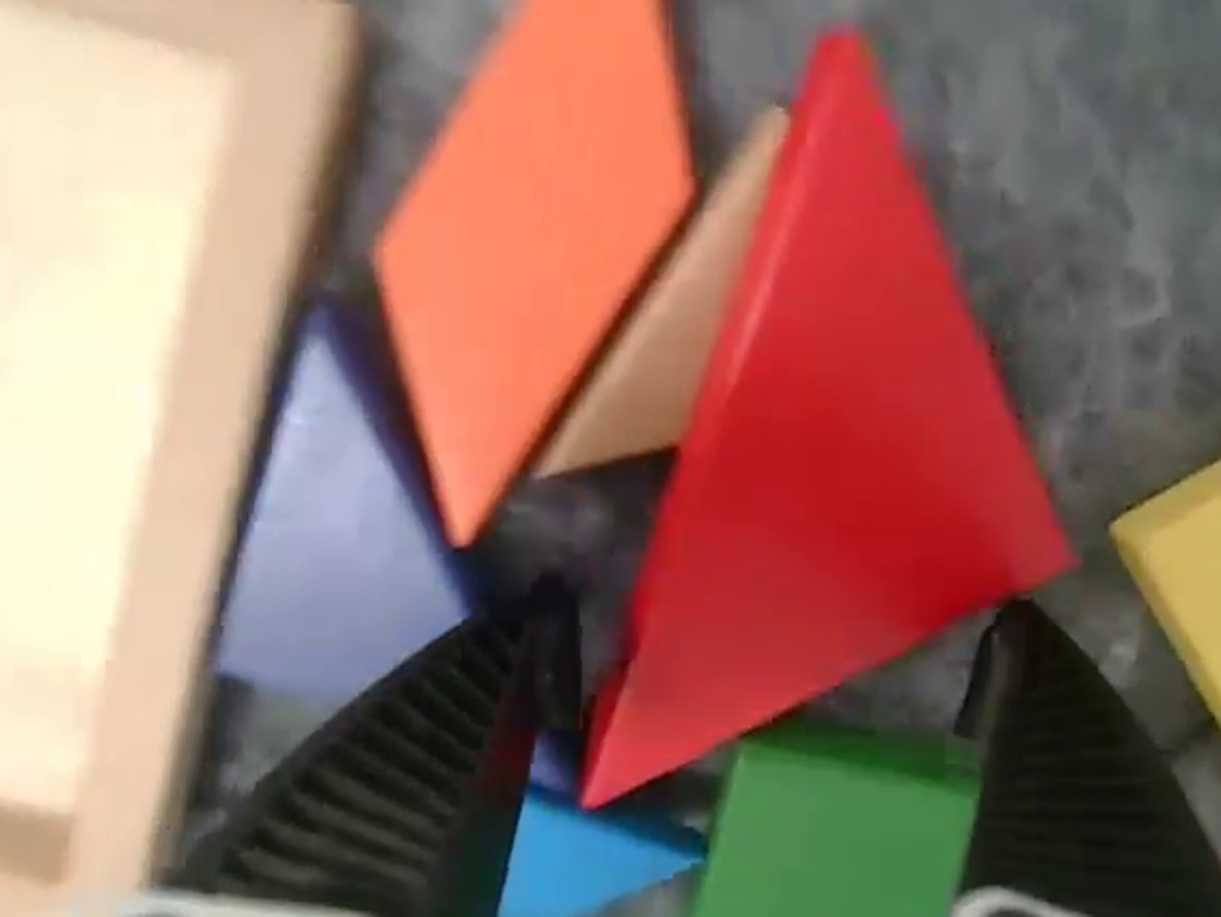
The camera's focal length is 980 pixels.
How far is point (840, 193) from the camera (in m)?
0.09
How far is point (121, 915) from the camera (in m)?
0.07
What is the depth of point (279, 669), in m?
0.12
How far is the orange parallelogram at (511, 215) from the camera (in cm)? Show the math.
Actual size ≈ 2.7 cm
Edges: (423, 162), (637, 291)
Size in pixels = √((637 − 423)² + (291 − 162)²) = 250 px
Depth = focal length × actual size / size in pixels = 980 × 2.7 / 250 = 10.6 cm
